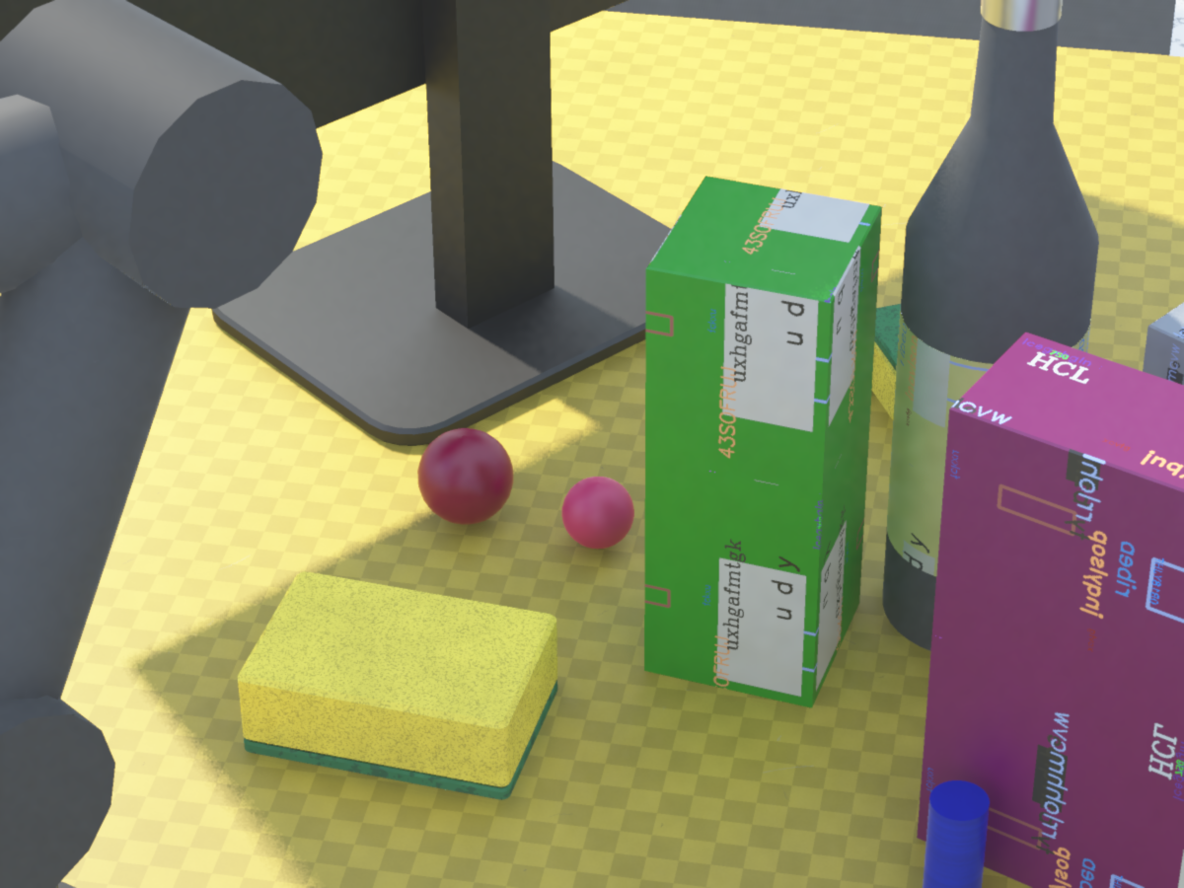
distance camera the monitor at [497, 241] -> Approx. 56.9 in.
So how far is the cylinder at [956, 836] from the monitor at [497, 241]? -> Approx. 17.3 in.
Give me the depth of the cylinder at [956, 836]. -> Approx. 44.3 in.
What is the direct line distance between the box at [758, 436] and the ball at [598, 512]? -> Approx. 6.1 in.
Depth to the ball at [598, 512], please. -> Approx. 51.6 in.
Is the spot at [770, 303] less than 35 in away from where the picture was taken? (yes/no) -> No.
